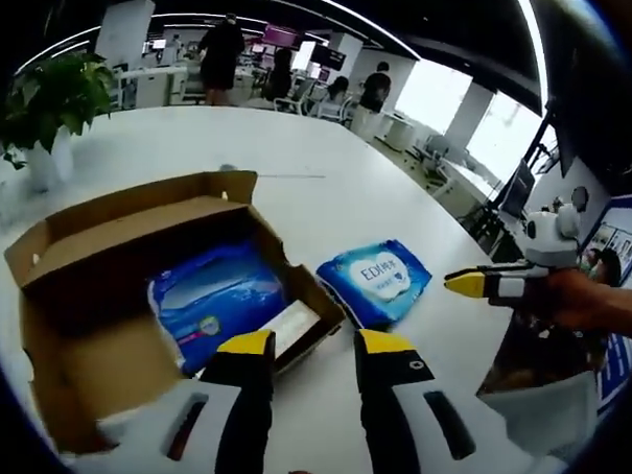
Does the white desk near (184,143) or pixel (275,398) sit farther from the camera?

white desk near (184,143)

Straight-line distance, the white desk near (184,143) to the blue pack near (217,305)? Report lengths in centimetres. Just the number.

48.9

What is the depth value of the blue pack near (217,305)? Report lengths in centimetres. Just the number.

17.0

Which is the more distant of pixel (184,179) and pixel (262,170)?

pixel (262,170)

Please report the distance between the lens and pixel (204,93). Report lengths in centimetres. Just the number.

212.3

